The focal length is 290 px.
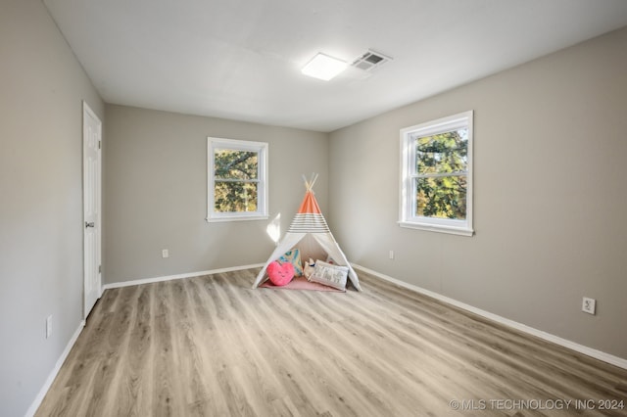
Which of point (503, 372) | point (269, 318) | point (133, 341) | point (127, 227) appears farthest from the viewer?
point (127, 227)

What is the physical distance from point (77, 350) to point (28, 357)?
0.78 m

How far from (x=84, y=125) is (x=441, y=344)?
3699mm

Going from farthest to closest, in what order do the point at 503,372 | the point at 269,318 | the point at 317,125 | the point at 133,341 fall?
1. the point at 317,125
2. the point at 269,318
3. the point at 133,341
4. the point at 503,372

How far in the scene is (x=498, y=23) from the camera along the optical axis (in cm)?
200

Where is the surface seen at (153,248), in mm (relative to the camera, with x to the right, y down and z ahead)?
(-2218, 549, 3986)

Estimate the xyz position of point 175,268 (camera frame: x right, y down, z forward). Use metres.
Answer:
(-1.98, 0.87, 4.14)

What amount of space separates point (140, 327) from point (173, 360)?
77 centimetres

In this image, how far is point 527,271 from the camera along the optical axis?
102 inches

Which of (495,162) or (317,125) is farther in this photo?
(317,125)

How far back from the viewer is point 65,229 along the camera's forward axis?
2.21 metres

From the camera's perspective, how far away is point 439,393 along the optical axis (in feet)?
5.91

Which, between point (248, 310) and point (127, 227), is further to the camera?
point (127, 227)

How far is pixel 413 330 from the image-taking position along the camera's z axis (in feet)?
8.63

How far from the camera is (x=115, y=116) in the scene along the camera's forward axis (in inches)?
147

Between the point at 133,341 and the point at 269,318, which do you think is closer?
the point at 133,341

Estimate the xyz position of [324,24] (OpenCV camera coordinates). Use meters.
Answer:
(0.08, -1.29, 2.02)

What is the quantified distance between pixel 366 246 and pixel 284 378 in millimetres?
2845

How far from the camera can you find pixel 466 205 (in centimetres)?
311

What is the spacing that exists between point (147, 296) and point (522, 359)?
379 centimetres

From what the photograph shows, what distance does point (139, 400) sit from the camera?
172 centimetres

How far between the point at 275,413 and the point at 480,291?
2370 millimetres

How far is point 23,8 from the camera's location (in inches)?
60.0
